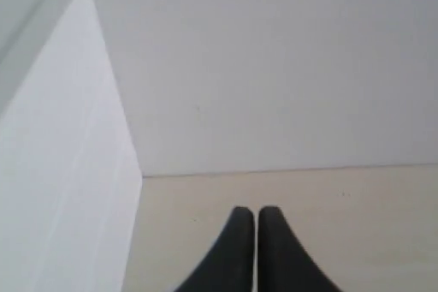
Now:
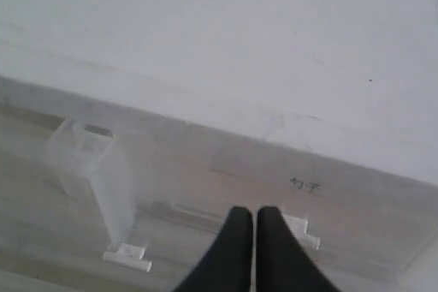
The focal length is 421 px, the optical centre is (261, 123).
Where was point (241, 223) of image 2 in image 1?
on the gripper
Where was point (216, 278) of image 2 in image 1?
on the gripper
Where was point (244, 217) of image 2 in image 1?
on the gripper
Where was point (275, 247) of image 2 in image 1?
on the gripper
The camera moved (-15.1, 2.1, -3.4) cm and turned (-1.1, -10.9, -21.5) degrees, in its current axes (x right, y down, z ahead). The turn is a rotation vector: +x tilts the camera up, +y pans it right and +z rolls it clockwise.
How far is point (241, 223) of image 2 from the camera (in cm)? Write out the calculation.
In image 1: it moves with the camera, so can't triangulate
Depth by eye ~ 10.3 cm
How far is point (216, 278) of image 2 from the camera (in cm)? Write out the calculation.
In image 1: it moves with the camera, so can't triangulate
Depth by eye ~ 7.9 cm
